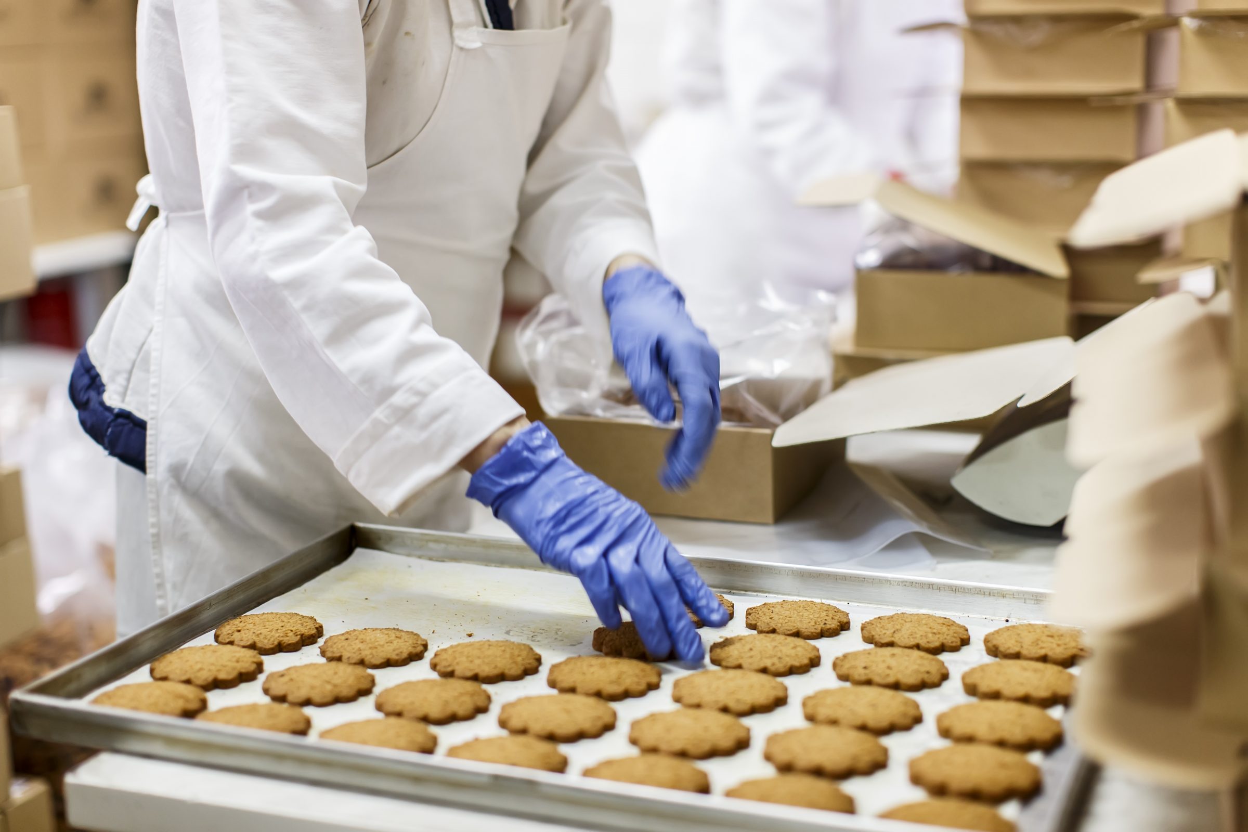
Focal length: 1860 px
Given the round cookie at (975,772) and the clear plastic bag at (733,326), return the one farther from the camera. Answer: the clear plastic bag
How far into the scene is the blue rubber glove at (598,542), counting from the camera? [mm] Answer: 1344 mm
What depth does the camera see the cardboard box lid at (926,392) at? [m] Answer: 1.599 m
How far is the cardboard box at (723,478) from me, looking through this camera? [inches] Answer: 64.7 in
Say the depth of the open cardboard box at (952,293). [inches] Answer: 70.6 in
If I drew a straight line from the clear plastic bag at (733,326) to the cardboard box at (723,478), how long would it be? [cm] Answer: 20.2 cm
